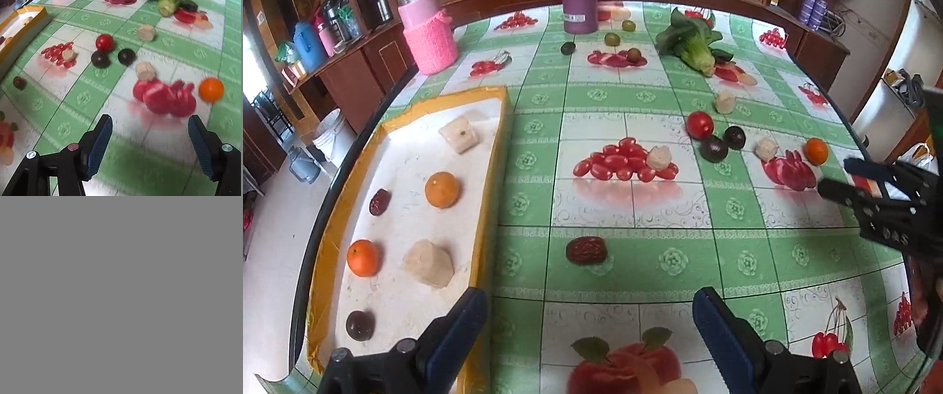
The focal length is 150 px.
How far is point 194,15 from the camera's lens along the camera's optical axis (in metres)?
0.269

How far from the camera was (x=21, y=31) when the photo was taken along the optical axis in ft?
0.823

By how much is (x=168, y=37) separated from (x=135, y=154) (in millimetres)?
201

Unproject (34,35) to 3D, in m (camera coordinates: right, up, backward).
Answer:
(-0.208, 0.134, -0.294)

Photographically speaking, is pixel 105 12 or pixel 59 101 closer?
pixel 59 101

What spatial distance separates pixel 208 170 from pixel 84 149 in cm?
6.9

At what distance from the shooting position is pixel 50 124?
0.653 feet

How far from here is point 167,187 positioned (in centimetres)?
14.6

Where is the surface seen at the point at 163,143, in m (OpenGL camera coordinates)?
(0.048, -0.055, -0.170)

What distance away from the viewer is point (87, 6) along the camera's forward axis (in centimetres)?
32.5

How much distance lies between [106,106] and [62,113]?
0.214ft

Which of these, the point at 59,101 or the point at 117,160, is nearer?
the point at 117,160

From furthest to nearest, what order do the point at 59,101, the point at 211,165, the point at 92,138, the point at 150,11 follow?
the point at 150,11, the point at 59,101, the point at 92,138, the point at 211,165

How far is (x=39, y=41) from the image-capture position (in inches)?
11.29

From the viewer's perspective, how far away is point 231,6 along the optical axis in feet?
0.912

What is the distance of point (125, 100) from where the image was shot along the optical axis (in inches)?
7.93

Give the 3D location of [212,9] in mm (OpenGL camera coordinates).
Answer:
(221, 216, -277)

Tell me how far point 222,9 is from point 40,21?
456 mm

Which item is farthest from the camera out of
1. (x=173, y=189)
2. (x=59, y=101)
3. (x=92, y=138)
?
(x=59, y=101)

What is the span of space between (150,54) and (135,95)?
0.248 ft

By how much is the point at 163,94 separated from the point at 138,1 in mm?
257

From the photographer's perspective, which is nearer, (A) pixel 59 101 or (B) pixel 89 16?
(A) pixel 59 101

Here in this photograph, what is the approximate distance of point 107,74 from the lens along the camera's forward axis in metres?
0.223
